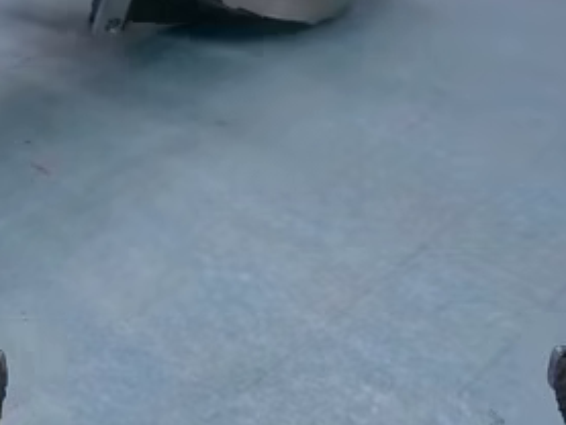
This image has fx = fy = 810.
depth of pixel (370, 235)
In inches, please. Approximately 9 in
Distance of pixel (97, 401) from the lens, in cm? Approximately 17 cm
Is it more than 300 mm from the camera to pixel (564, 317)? No
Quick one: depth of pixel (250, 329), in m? Approximately 0.19 m
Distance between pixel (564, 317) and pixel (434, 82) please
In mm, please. Approximately 122 mm
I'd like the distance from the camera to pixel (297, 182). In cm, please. Approximately 24 cm
